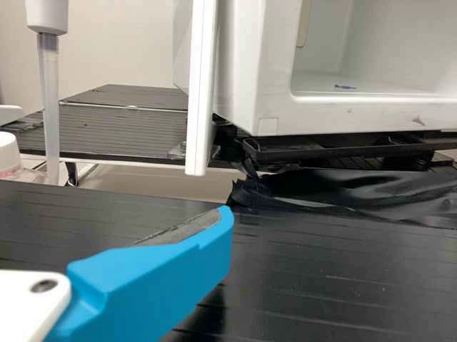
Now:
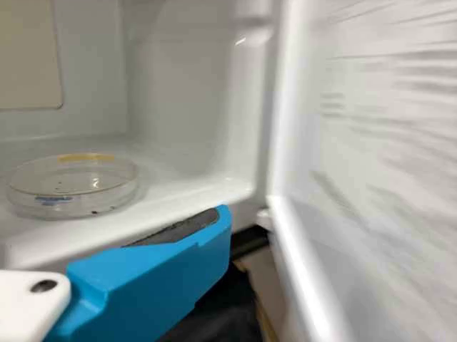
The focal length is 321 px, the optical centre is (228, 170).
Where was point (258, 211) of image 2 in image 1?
out of view
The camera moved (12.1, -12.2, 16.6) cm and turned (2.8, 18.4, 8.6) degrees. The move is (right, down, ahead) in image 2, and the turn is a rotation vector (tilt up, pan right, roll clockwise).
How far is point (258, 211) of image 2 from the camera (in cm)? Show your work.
Same point in image 1: out of view, so can't triangulate
Estimated depth ≈ 32.0 cm
